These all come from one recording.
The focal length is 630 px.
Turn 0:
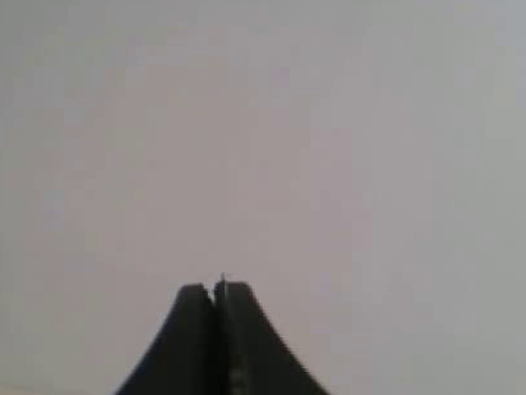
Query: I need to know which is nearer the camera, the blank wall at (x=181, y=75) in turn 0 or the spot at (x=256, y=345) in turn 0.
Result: That's the spot at (x=256, y=345) in turn 0.
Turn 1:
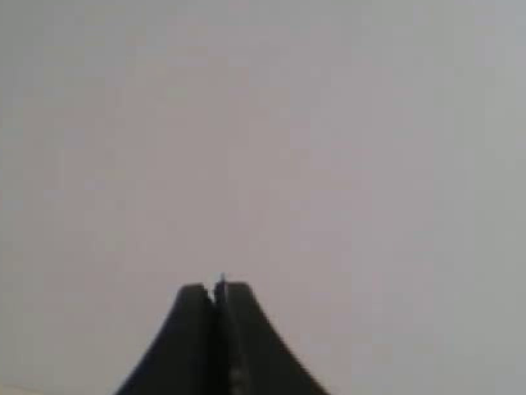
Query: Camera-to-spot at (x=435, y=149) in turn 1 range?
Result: Somewhere near 69.5 cm.
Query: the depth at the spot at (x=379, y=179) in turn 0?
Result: I'd estimate 68.3 cm.
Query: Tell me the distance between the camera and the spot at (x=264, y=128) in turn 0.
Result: About 64.0 cm from the camera.
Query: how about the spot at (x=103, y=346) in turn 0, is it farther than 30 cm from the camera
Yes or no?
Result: yes
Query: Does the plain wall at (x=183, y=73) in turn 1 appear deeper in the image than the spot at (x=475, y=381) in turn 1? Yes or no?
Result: no
